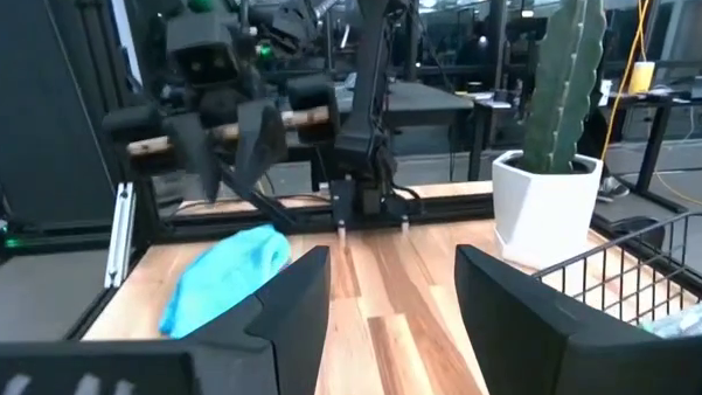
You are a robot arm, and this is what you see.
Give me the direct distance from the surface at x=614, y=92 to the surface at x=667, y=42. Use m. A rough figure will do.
1.2 m.

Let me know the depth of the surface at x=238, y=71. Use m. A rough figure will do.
0.3 m.

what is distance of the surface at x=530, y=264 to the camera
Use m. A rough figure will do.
0.5 m.

